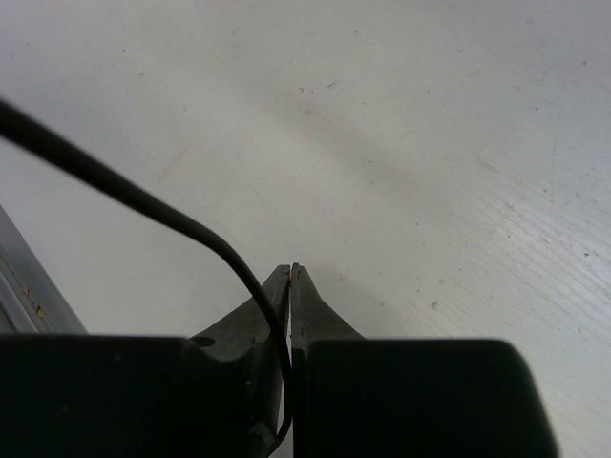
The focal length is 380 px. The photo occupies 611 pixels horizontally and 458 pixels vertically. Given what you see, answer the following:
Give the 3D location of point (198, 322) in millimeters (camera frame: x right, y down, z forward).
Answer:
(-56, 46, 195)

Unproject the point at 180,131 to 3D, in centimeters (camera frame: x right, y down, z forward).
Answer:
(-8.2, -6.8, 24.4)

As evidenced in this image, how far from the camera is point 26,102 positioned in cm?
28.8

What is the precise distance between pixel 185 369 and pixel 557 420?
6.82 inches

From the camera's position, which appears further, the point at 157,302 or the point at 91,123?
the point at 91,123

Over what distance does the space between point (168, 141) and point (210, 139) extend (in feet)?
0.098

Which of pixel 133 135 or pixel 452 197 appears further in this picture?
pixel 133 135

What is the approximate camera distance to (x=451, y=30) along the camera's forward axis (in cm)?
22.9

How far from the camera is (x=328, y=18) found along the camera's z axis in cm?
25.3

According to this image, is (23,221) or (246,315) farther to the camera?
(23,221)

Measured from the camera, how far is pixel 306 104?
23.1cm

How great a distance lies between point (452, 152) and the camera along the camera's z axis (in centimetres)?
20.0

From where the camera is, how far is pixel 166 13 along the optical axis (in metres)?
0.291

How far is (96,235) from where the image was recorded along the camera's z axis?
0.229 meters

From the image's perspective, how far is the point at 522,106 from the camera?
201 millimetres

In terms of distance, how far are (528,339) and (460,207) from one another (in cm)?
6.8

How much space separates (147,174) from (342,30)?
0.522 feet
